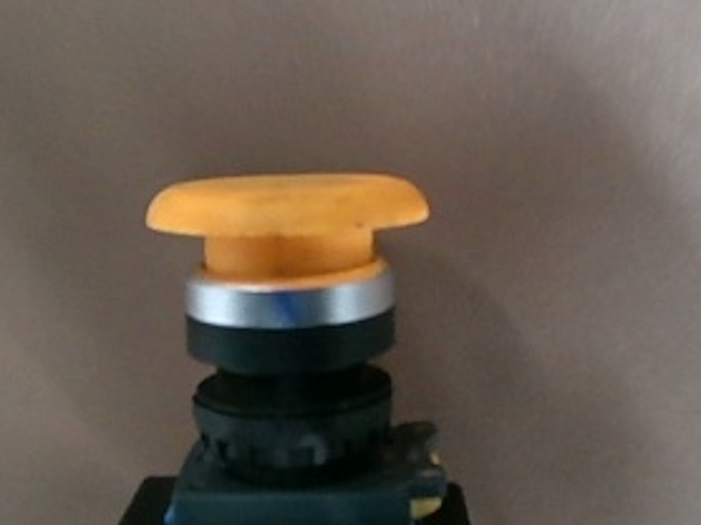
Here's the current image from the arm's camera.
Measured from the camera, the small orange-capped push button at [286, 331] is 13.1 cm away.
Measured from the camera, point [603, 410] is 16.4 cm away.
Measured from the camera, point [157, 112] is 16.6 cm away.
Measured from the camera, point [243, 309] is 13.1 cm away.
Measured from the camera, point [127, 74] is 16.6 cm away.
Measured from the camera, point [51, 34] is 16.6 cm away.
